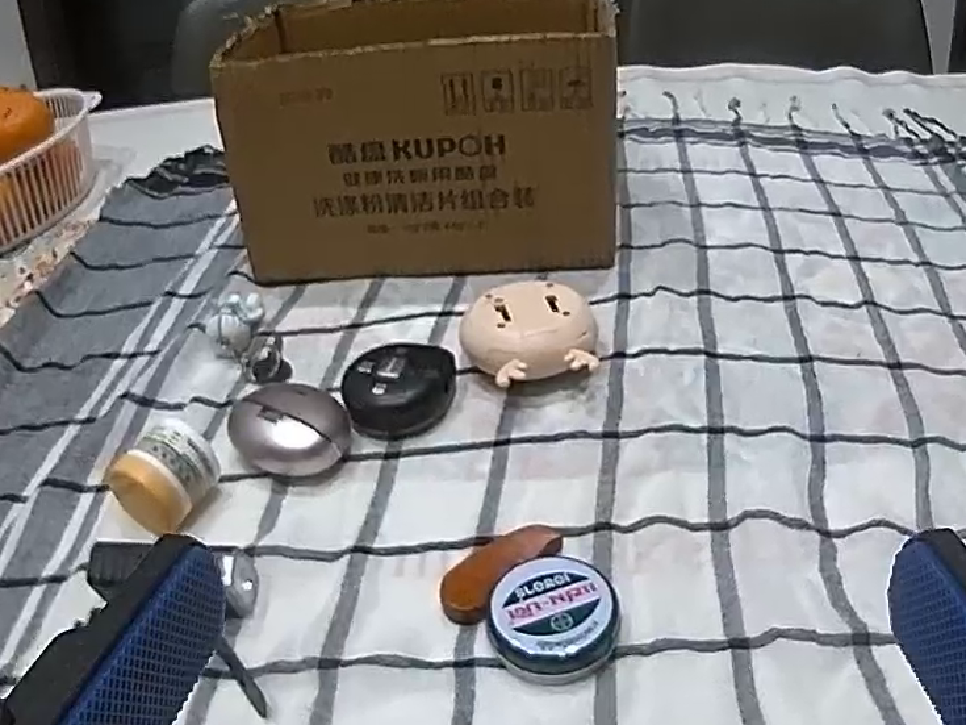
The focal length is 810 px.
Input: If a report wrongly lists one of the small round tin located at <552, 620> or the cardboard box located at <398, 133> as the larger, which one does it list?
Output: The small round tin.
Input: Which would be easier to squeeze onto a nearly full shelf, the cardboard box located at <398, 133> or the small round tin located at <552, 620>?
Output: The small round tin.
